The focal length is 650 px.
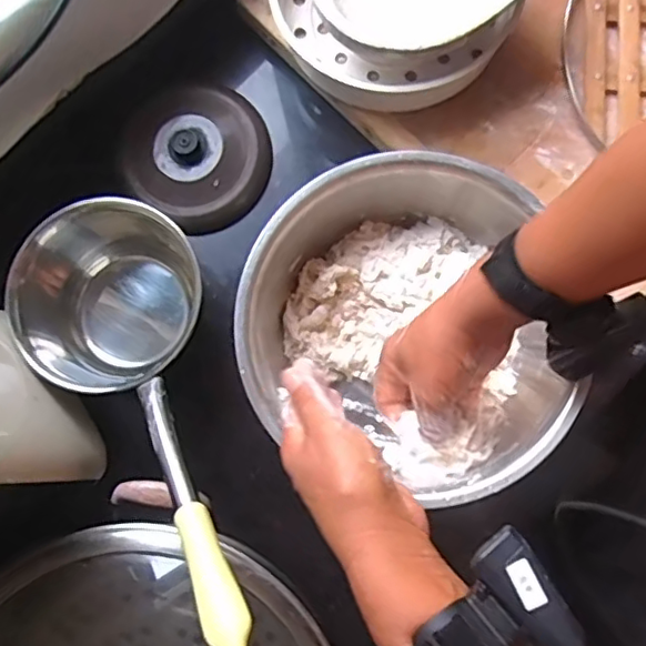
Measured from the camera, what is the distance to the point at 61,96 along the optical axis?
0.586m

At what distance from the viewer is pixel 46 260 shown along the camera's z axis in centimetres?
51.9

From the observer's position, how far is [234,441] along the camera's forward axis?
64.7cm

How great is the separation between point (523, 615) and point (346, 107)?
443 mm

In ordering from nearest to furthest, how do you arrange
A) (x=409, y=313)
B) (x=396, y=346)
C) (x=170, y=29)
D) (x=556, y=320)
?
1. (x=556, y=320)
2. (x=396, y=346)
3. (x=409, y=313)
4. (x=170, y=29)

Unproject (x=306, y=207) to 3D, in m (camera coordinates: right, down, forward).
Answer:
(-0.013, -0.091, 0.512)

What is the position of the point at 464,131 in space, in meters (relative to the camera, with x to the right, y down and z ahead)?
(0.127, -0.172, 0.586)

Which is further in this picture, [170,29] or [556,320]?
[170,29]

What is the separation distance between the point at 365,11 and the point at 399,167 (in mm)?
137

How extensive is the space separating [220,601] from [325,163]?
39.9 cm

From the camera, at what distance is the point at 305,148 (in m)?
0.632

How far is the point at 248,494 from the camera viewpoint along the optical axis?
625 millimetres

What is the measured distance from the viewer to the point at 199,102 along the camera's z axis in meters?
0.631

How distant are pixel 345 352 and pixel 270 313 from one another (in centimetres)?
7.6

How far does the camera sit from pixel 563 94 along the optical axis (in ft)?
1.912

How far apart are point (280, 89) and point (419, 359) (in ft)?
1.085

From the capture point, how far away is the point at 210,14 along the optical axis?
0.623 metres

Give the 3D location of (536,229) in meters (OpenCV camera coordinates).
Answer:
(0.126, -0.055, 0.382)

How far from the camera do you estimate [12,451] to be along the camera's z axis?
19.80 inches

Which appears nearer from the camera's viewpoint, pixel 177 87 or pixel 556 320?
pixel 556 320

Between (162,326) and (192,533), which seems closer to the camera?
(192,533)

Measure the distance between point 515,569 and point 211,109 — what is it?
1.590 feet

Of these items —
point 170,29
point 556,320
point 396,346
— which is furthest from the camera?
point 170,29
